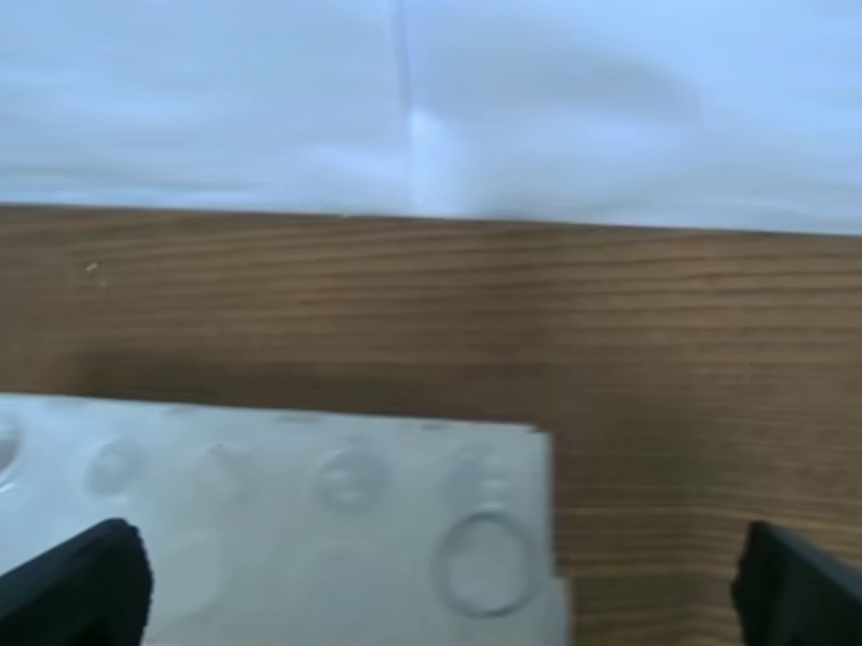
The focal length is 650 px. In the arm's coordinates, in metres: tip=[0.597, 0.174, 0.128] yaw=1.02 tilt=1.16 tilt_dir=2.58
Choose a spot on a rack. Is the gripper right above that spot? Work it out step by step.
Rack: pixel (187, 536)
Spot straight below the gripper: (454, 616)
Gap right in the picture ≈ -0.061 m
Gap up in the picture ≈ 0.014 m
Picture right, in the arm's axes = (cos(yaw), sin(yaw)) = (cos(1.02), sin(1.02)) = (0.523, 0.852)
Picture up, in the arm's axes = (-sin(yaw), cos(yaw)) = (-0.852, 0.523)
Move = gap right · picture right + gap up · picture up = -0.061 · (0.523, 0.852) + 0.014 · (-0.852, 0.523) = (-0.044, -0.045) m
Goal = tip + move = (0.597, 0.174) + (-0.044, -0.045) = (0.553, 0.129) m
Length of the move = √((-0.044)² + (-0.045)²) = 0.063 m
Lined up (within 0.02 m)? 0.063 ≥ 0.02, so no
